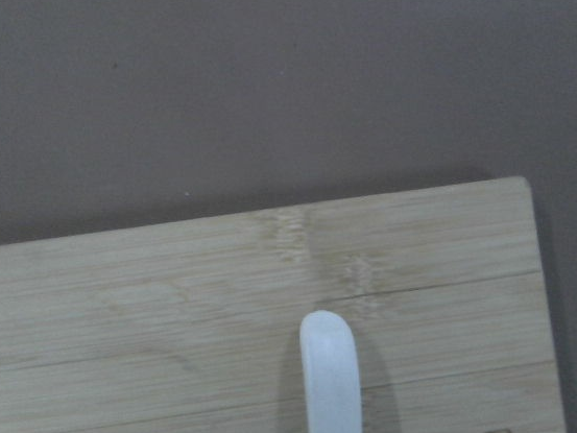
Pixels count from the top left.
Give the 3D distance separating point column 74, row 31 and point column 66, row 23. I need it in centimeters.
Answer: 0.4cm
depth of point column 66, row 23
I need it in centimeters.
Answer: 18.3cm
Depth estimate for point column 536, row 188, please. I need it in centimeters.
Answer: 18.2cm
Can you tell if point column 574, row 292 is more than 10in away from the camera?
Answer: no
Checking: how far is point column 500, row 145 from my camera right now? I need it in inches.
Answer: 7.2in
